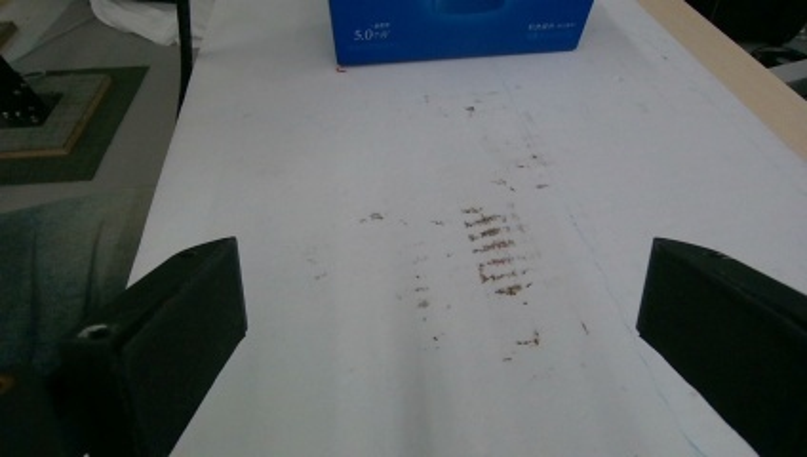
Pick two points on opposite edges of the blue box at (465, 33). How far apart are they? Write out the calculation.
Actual size: about 24.1 cm
Edges: (334, 33), (581, 33)
Size in the image = 581 - 334 = 247 px
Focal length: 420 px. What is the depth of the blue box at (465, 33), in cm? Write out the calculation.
Distance from the camera = focal length * actual size / size in the image = 420 * 24.1 / 247 = 41.0 cm
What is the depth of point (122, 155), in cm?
128.8
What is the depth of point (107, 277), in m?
0.409
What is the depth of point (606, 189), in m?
0.307
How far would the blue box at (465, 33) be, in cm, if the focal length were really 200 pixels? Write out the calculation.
Distance from the camera = focal length * actual size / size in the image = 200 * 24.1 / 247 = 19.5 cm
